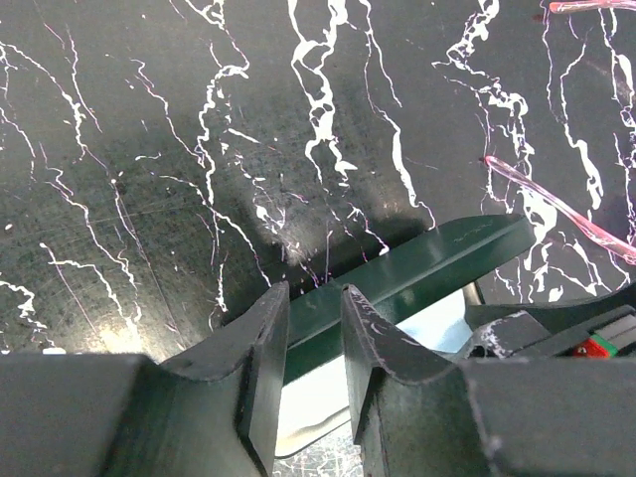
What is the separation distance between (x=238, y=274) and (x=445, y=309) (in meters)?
0.134

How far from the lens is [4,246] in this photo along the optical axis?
0.194m

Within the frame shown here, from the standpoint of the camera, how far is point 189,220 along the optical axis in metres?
0.215

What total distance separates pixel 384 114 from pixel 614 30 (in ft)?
0.646

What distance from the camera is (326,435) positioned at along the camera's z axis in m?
0.242

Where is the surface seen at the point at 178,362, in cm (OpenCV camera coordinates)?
(-2.7, 2.3, 7.4)

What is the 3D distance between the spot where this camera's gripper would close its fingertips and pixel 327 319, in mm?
29

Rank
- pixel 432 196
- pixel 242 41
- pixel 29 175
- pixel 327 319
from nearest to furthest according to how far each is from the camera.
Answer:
pixel 327 319, pixel 29 175, pixel 242 41, pixel 432 196

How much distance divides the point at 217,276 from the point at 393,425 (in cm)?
17.8

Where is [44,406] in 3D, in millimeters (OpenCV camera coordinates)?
(-22, 13, 30)

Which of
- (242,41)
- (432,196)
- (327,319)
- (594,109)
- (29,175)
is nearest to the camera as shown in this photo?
(327,319)

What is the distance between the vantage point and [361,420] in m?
0.087

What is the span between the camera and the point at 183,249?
0.215 m

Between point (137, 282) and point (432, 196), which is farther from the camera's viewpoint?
point (432, 196)

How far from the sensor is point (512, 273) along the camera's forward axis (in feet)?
0.889

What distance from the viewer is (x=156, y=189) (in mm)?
210

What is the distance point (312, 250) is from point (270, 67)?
0.359 ft

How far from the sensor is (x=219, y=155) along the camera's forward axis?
217mm

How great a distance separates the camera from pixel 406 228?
24.9 centimetres

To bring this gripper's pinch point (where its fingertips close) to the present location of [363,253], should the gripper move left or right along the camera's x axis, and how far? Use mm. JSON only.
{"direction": "right", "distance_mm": 29}

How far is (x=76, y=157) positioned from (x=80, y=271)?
2.35 inches

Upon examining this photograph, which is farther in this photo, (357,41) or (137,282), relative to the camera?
(357,41)

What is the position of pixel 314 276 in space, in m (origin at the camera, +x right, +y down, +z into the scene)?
(-0.003, 0.021, 0.235)

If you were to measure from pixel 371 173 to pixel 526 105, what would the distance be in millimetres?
126

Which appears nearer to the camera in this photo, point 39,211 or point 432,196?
point 39,211

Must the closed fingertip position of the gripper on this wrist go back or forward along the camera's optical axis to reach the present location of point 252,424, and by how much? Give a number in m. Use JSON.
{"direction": "back", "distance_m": 0.079}

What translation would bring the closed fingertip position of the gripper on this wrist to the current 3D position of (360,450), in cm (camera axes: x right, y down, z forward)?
(1.1, 3.0, -5.9)
